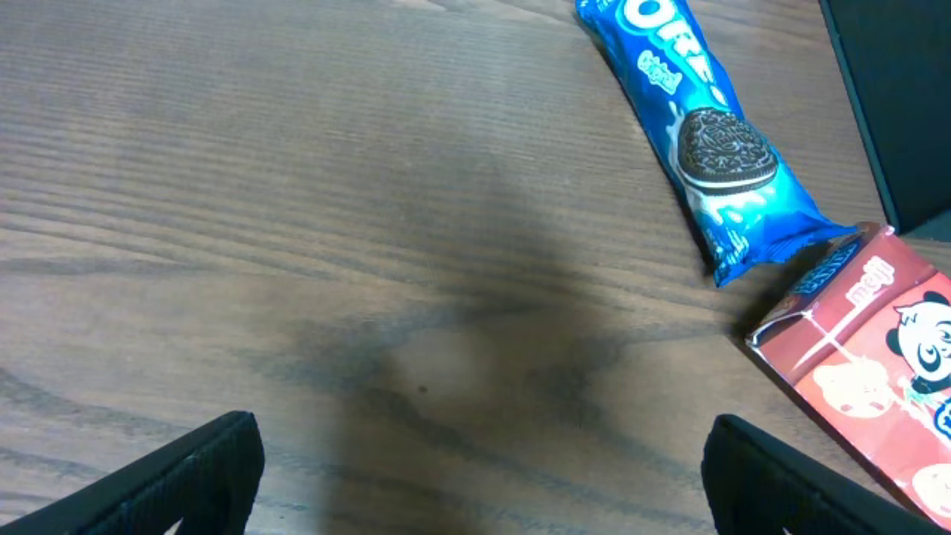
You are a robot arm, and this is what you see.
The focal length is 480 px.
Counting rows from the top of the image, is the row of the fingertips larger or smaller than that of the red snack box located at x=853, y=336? larger
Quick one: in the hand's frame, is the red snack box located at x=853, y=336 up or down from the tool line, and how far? down by 1.1 in
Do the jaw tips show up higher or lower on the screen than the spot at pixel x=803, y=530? higher
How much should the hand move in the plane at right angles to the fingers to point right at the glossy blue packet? right by 4.6 in, up by 0.1 in
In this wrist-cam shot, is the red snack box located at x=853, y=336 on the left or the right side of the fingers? right
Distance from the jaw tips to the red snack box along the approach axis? about 3.0 in
